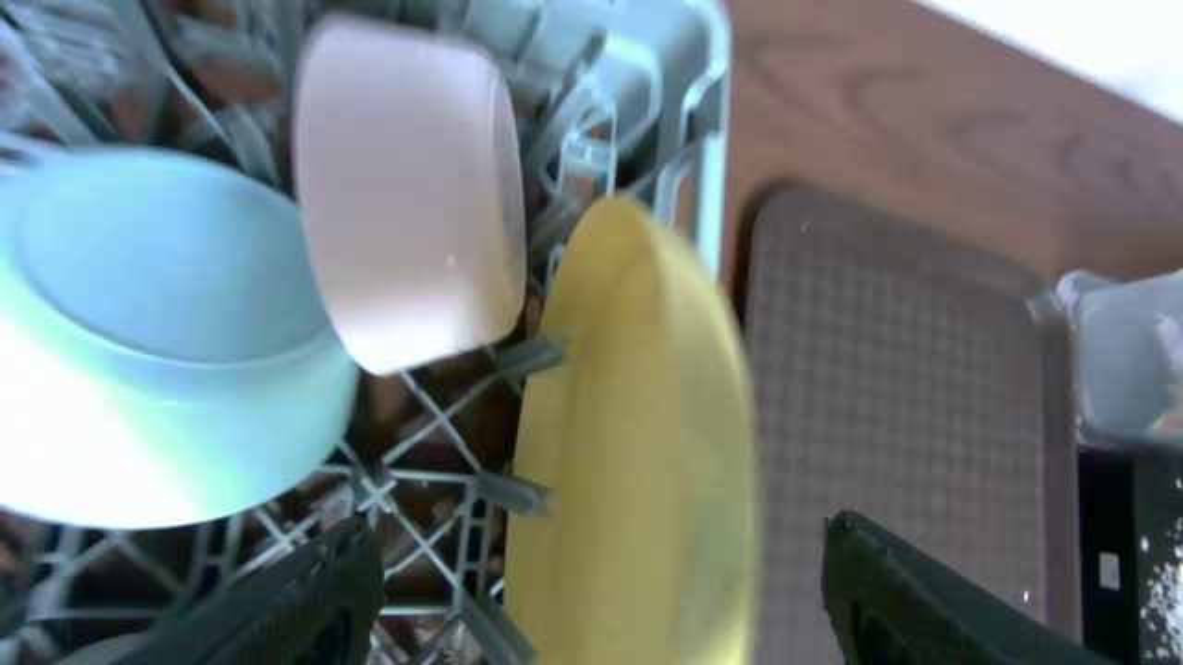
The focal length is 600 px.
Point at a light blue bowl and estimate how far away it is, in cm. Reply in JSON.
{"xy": [178, 370], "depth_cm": 15.0}
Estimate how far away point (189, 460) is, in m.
0.157
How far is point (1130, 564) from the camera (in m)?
0.411
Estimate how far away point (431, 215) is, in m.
0.171
